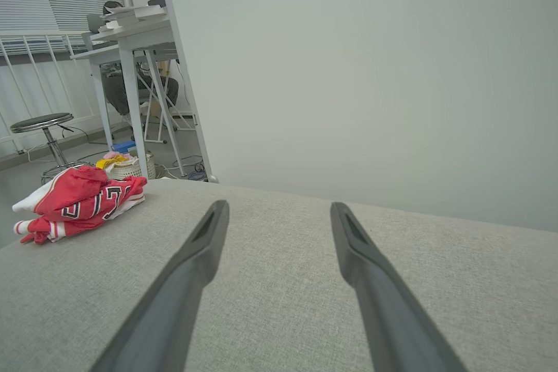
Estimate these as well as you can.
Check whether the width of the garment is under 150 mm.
yes
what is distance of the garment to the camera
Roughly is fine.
378 mm or so.
